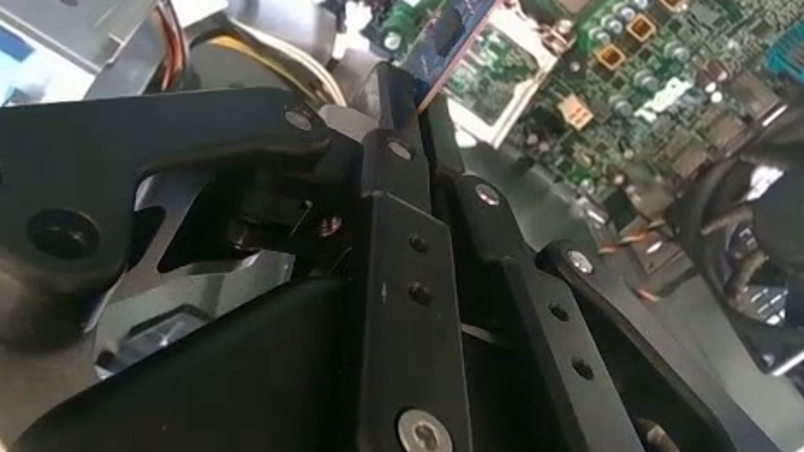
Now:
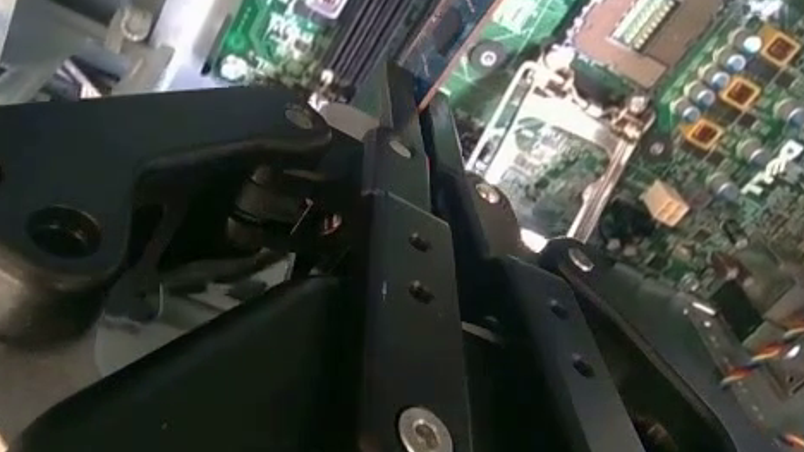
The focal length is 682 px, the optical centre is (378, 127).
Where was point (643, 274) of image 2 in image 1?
[553, 177]
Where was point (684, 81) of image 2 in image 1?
[601, 14]
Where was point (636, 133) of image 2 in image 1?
[560, 48]
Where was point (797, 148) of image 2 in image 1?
[679, 85]
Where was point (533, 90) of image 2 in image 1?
out of view
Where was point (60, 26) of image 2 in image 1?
out of view
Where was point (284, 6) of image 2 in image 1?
out of view
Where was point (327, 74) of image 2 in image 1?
out of view
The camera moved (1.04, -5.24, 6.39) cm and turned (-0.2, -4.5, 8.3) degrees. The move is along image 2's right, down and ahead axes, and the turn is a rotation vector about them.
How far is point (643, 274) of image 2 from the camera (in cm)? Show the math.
In image 1: (553, 177)
Lens distortion: small
Without the rotation = (553, 177) rotated by (0.2, 4.5, -8.3) degrees = (617, 145)
Shift in y = 145 − 274 = -129 px
Pixels from centre = 145 − 127 = 18 px
Depth = (focal length × move down − pixels from centre × move ahead) / shift = (682 × (-5.24) − 18 × 6.39) / (-129) = (-3573.68 − 115.02) / (-129) = -3688.7 / (-129) = 28.6 cm
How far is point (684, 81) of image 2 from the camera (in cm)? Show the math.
In image 1: (601, 14)
Lens distortion: small
Without the rotation = (601, 14) rotated by (0.2, 4.5, -8.3) degrees = (642, -28)
Shift in y = -28 − 81 = -109 px
Pixels from centre = -28 − 127 = -155 px
Depth = (focal length × move down − pixels from centre × move ahead) / shift = (682 × (-5.24) − (-155) × 6.39) / (-109) = (-3573.68 − (-990.45)) / (-109) = -2583.23 / (-109) = 23.7 cm
